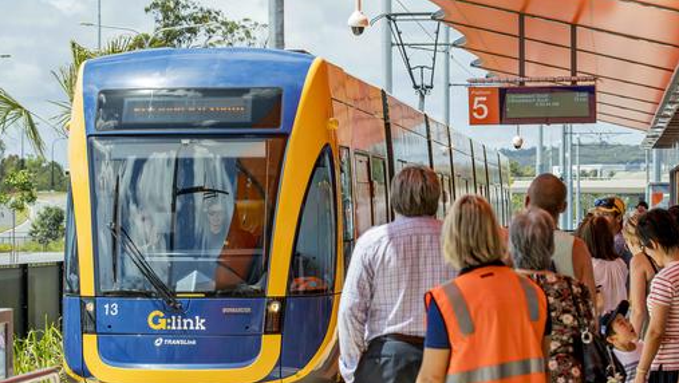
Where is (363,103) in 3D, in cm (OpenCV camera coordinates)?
(25, -89, 1513)

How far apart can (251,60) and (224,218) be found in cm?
159

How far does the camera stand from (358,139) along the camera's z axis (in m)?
14.5

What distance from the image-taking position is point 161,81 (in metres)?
12.9

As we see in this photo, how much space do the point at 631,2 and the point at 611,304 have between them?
11.4 metres

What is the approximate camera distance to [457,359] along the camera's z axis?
5.44 meters

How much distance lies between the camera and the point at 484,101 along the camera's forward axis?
25.8 meters

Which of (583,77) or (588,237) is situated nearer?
(588,237)

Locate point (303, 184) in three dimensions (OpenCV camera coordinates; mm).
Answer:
(-305, -62, 12513)

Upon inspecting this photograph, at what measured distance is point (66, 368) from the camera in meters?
12.5

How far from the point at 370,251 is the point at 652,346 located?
1.82 metres

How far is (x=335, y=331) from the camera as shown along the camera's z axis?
41.7 feet

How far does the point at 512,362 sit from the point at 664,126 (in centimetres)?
3295

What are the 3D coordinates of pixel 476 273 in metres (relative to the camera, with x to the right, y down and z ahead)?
(0.50, 0.30, 5.49)

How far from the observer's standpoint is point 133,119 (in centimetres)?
1277

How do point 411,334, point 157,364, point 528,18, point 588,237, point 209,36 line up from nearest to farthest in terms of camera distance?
point 411,334, point 588,237, point 157,364, point 528,18, point 209,36

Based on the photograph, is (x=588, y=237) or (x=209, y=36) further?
(x=209, y=36)

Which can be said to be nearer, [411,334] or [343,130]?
[411,334]

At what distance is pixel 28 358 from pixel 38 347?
823 millimetres

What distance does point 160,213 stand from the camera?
40.9 feet

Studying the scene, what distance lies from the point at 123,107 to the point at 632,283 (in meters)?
5.62

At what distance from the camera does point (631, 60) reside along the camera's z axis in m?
26.2

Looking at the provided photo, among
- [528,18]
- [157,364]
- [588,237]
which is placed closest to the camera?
[588,237]
